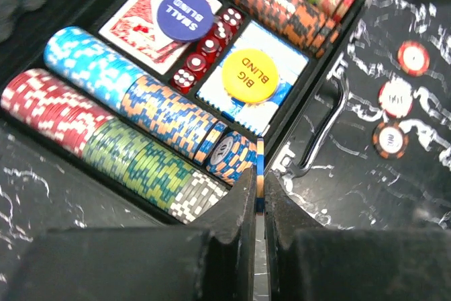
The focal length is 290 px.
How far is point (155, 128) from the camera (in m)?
0.22
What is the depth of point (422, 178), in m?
0.30
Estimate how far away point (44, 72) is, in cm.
21.7
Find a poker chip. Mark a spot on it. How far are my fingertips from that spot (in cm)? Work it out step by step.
Where the fingertips would meet: at (259, 177), depth ≈ 14.9 cm
Poker chip: at (413, 52), depth ≈ 33.2 cm
Forward = object depth − fingertip depth = 33.2 − 14.9 = 18.3 cm
Right of the fingertips ≈ 17.4 cm
Down from the fingertips ≈ -12.1 cm
Straight-line distance = √(forward² + right² + down²) = √(18.3² + 17.4² + (-12.1)²) = 28.0 cm
